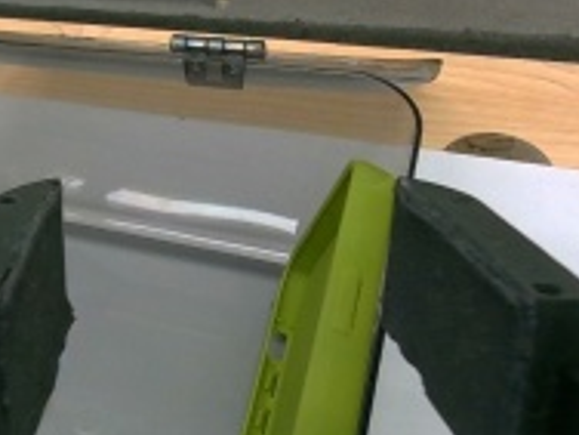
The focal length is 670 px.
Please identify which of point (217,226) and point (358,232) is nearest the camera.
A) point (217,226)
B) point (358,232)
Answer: B)
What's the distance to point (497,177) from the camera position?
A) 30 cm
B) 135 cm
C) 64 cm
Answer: A)
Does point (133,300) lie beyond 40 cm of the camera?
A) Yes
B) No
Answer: B)
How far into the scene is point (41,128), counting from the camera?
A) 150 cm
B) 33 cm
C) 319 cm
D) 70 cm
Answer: B)
